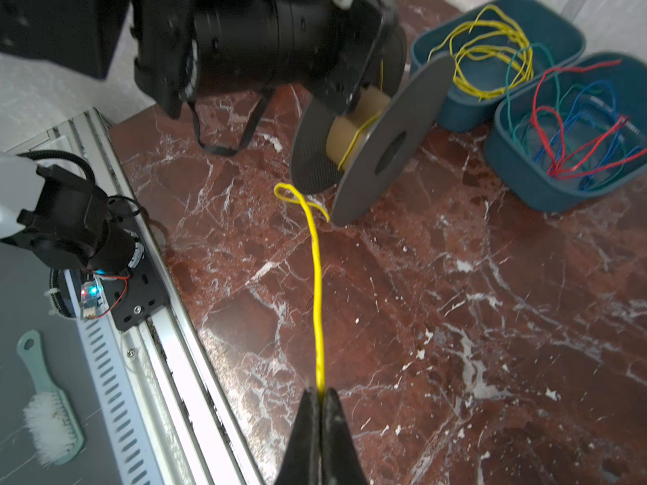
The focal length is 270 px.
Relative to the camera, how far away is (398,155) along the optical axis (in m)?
0.295

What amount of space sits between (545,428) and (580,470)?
42 mm

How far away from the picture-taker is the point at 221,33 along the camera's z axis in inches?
4.88

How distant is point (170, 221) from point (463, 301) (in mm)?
431

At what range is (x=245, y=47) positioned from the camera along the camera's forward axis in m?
0.135

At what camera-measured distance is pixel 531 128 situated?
1.439ft

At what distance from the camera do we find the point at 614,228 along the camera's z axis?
14.95 inches

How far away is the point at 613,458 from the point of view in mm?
289

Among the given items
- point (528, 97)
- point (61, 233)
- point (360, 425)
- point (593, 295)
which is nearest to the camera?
point (61, 233)

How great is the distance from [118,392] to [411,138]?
0.440 metres

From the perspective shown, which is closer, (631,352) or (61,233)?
(61,233)

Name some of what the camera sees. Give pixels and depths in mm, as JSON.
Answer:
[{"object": "spool", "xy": [392, 138], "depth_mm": 257}]

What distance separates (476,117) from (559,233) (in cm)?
18.9

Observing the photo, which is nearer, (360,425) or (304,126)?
(304,126)

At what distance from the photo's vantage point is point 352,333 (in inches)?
13.56

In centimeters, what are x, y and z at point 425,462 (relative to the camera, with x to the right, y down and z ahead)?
(10.8, 22.0, 29.3)

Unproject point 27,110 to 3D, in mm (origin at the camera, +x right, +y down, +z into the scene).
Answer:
(-514, -216, 461)

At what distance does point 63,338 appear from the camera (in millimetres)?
353
